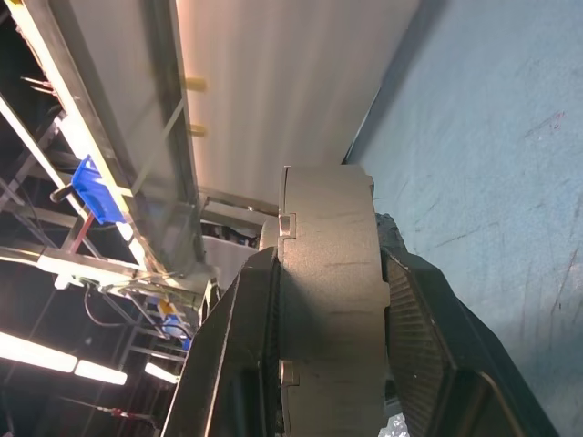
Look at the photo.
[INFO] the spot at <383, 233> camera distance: 10.2 centimetres
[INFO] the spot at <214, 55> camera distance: 72.4 centimetres
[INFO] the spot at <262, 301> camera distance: 7.0 centimetres
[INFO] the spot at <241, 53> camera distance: 70.9 centimetres
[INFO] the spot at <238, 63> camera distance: 72.8 centimetres
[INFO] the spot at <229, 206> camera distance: 113.1 centimetres
